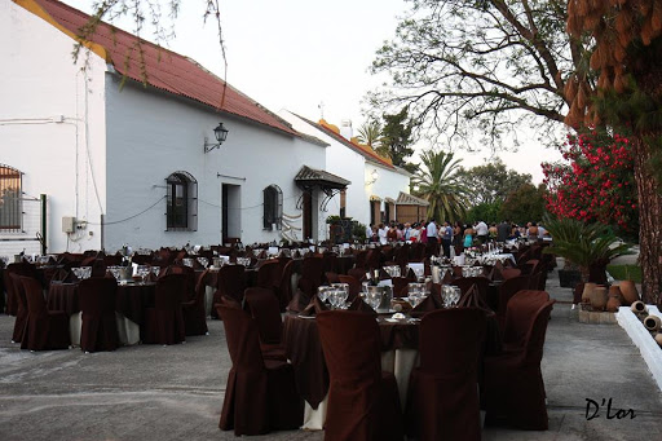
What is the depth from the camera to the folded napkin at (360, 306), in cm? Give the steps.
Opposite edges: (347, 307), (376, 312)
Actual size parallel to the image plane ≈ 23.3 cm
Apparent size = √((376 - 347)² + (312 - 307)²) = 29 px
Focal length ≈ 670 px
Distance from the camera = focal length · actual size / apparent size = 670 · 23.3 / 29 = 538.3 cm
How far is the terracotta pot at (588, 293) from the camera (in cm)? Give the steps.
Opposite edges: (592, 282), (582, 302)
Actual size parallel to the image plane ≈ 34.5 cm
Apparent size = √((592 - 582)² + (302 - 282)²) = 22 px
Distance from the camera = focal length · actual size / apparent size = 670 · 34.5 / 22 = 1050.7 cm
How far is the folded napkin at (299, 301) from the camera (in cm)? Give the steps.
Opposite edges: (302, 291), (290, 312)
Actual size parallel to the image plane ≈ 21.1 cm
Apparent size = √((302 - 290)² + (312 - 291)²) = 24 px
Distance from the camera = focal length · actual size / apparent size = 670 · 21.1 / 24 = 589.0 cm
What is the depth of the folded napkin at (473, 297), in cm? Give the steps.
Opposite edges: (457, 305), (494, 313)
Actual size parallel to the image plane ≈ 32.3 cm
Apparent size = √((494 - 457)² + (313 - 305)²) = 38 px
Distance from the camera = focal length · actual size / apparent size = 670 · 32.3 / 38 = 569.5 cm
